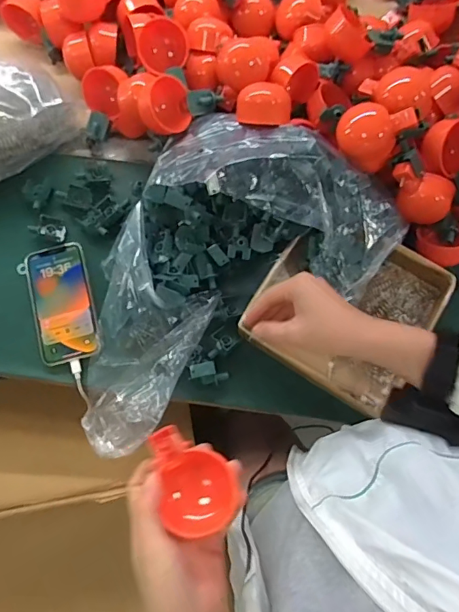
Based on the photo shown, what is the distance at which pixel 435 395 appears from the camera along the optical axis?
40.8cm

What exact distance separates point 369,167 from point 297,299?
8.46 inches

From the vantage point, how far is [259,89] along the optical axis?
0.528 metres

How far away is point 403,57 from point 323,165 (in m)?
0.219

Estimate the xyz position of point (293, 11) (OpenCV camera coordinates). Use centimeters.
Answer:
(8.5, -39.2, 63.8)

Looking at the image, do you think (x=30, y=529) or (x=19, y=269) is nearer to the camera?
(x=19, y=269)

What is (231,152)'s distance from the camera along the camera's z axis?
1.676 feet

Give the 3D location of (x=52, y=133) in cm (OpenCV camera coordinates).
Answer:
(-23.1, -22.6, 62.7)

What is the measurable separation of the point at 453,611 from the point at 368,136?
17.80 inches

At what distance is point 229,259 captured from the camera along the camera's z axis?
23.24 inches

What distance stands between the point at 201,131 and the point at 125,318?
23.6 cm

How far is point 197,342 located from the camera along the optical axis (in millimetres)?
561

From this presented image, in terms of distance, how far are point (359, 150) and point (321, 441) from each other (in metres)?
0.317

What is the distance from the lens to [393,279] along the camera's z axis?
587 mm

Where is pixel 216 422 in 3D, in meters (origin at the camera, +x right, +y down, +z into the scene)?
(-0.021, 0.194, 0.801)

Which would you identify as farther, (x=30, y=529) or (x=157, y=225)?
(x=30, y=529)

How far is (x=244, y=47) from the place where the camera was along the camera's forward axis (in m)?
0.579

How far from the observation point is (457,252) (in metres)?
0.567

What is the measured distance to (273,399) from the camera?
58.0 cm

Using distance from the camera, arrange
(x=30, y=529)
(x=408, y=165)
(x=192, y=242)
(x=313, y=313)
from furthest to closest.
(x=30, y=529) > (x=192, y=242) > (x=408, y=165) > (x=313, y=313)

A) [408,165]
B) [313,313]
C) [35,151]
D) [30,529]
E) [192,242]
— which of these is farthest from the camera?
[30,529]

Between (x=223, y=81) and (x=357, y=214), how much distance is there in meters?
0.244
